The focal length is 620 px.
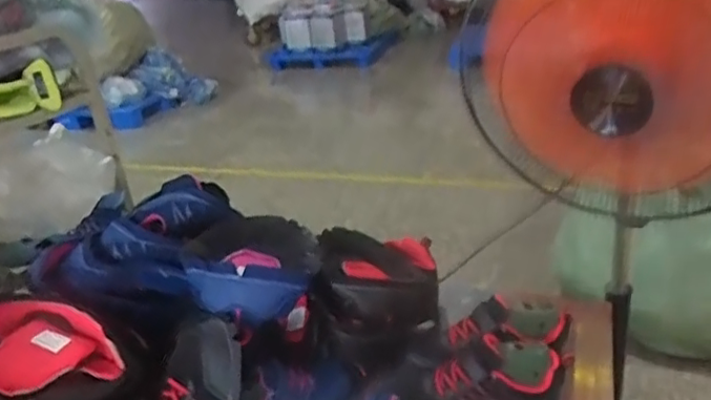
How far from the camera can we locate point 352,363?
76.3 cm

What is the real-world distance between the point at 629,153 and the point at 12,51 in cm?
103.3

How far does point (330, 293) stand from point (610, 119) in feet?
1.474

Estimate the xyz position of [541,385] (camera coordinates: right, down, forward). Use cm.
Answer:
(20.0, 20.0, 66.9)

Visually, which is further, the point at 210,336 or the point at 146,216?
the point at 146,216

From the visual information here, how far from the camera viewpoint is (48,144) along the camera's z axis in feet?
3.885

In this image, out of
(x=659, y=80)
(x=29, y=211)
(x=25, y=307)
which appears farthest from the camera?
(x=29, y=211)

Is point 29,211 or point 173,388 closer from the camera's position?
point 173,388

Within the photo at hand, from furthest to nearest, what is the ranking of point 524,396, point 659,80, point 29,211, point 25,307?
point 29,211 > point 659,80 > point 25,307 > point 524,396

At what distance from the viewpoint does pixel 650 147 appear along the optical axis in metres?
1.030

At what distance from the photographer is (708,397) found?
1631mm

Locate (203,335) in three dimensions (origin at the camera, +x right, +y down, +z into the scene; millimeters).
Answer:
(-172, 153, 703)

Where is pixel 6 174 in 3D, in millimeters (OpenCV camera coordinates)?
(-539, -39, 963)

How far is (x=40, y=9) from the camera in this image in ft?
3.400

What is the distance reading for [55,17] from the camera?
1069 mm

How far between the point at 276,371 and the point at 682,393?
136.9 cm

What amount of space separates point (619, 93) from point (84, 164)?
2.973 feet

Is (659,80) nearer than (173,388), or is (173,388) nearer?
(173,388)

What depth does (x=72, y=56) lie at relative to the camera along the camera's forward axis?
3.685 ft

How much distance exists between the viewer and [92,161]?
115.0 centimetres

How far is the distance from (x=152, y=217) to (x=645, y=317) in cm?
141.6

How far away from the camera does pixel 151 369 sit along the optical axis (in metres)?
0.734

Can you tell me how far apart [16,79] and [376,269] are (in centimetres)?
71.1
